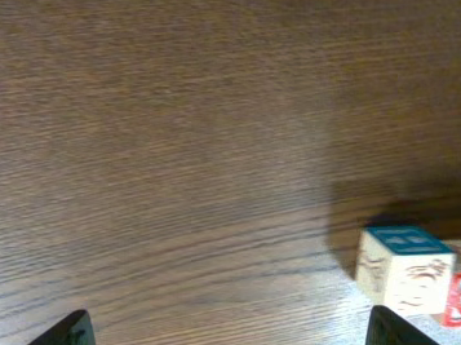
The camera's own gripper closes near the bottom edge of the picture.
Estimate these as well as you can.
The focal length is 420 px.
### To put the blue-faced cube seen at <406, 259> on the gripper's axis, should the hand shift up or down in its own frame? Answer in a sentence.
In gripper coordinates, the vertical direction toward the blue-faced cube seen at <406, 259> is down.

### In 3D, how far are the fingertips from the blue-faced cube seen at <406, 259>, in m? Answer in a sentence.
From the end effector fingertips to the blue-faced cube seen at <406, 259> it is 0.114 metres.

